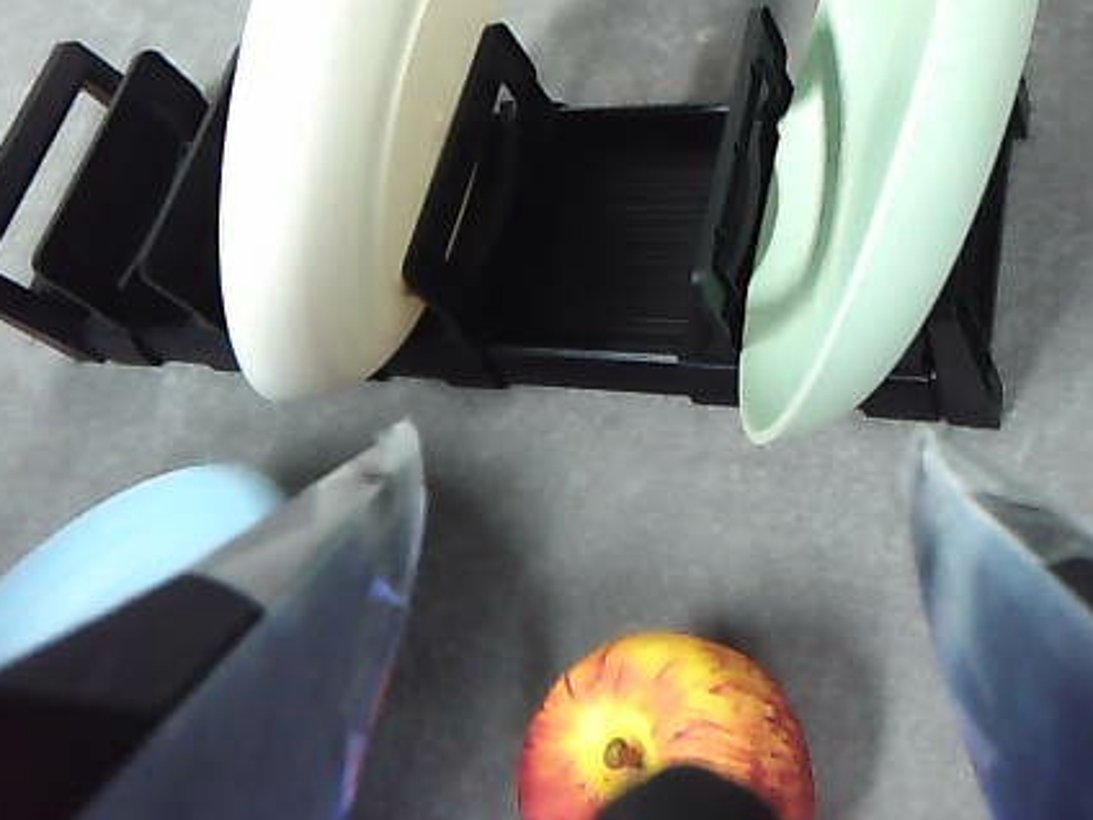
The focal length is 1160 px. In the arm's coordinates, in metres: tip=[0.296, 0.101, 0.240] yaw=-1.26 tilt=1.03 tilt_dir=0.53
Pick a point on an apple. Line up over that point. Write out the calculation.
Apple: pixel (668, 733)
Where the gripper would land: (945, 816)
Gap right in the picture ≈ -0.056 m
Gap up in the picture ≈ 0.011 m
Picture right, in the arm's axes = (cos(yaw), sin(yaw)) = (cos(-1.26), sin(-1.26)) = (0.306, -0.952)
Picture up, in the arm's axes = (-sin(yaw), cos(yaw)) = (0.952, 0.306)
Move = gap right × picture right + gap up × picture up = -0.056 × (0.306, -0.952) + 0.011 × (0.952, 0.306) = (-0.007, 0.057) m
Target = tip + move = (0.296, 0.101) + (-0.007, 0.057) = (0.289, 0.158) m
Distance to move = √((-0.007)² + 0.057²) = 0.057 m
Already lined up (within 0.02 m)? 0.057 ≥ 0.02, so no
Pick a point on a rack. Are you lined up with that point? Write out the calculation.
Rack: pixel (599, 246)
Where the gripper would land: (945, 816)
Gap right in the picture ≈ -0.102 m
Gap up in the picture ≈ 0.199 m
Picture right, in the arm's axes = (cos(yaw), sin(yaw)) = (cos(-1.26), sin(-1.26)) = (0.306, -0.952)
Picture up, in the arm's axes = (-sin(yaw), cos(yaw)) = (0.952, 0.306)
Move = gap right × picture right + gap up × picture up = -0.102 × (0.306, -0.952) + 0.199 × (0.952, 0.306) = (0.158, 0.158) m
Target = tip + move = (0.296, 0.101) + (0.158, 0.158) = (0.454, 0.259) m
Distance to move = √(0.158² + 0.158²) = 0.223 m
Lined up (within 0.02 m)? 0.223 ≥ 0.02, so no
